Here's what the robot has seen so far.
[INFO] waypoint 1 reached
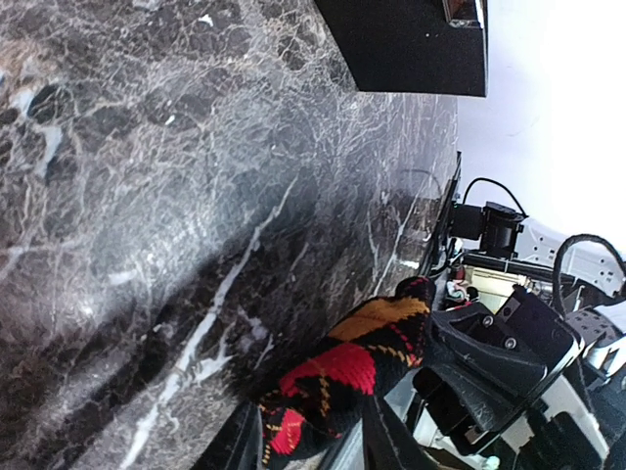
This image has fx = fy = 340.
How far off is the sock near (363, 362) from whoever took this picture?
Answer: Around 12.9 cm
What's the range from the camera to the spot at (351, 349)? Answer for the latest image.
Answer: Around 13.4 cm
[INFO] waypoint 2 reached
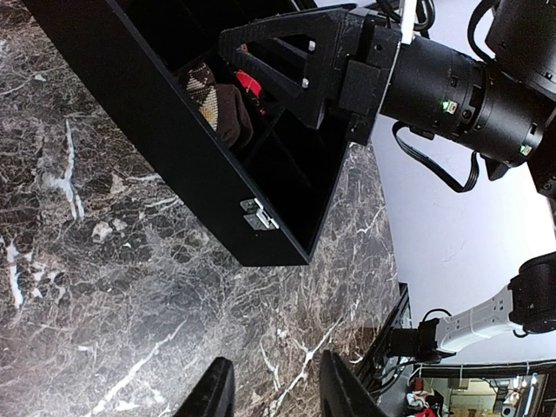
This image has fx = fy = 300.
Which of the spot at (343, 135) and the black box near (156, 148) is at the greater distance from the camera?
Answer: The spot at (343, 135)
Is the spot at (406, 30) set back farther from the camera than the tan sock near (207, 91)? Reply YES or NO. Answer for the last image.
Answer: NO
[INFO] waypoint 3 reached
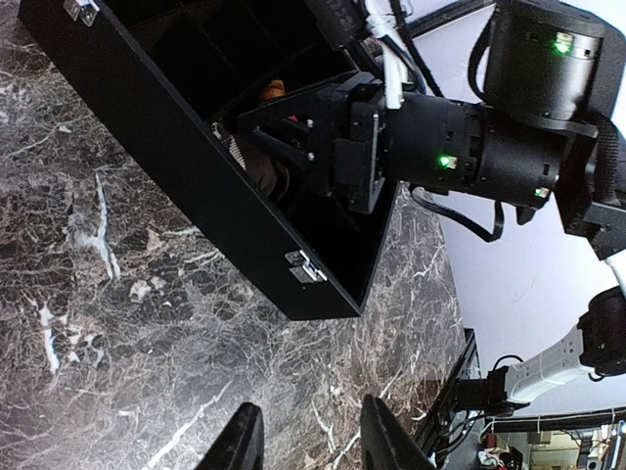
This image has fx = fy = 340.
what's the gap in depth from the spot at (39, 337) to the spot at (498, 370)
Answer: Around 35.5 cm
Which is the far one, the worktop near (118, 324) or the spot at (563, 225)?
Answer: The worktop near (118, 324)
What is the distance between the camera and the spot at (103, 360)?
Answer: Around 17.3 cm
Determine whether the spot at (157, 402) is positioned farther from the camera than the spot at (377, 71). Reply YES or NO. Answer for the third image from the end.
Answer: NO
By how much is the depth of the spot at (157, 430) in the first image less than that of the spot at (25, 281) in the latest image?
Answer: 4.8 cm
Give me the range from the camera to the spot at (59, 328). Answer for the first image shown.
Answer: Around 6.7 cm
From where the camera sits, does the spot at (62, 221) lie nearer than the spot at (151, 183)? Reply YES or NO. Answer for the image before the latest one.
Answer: YES
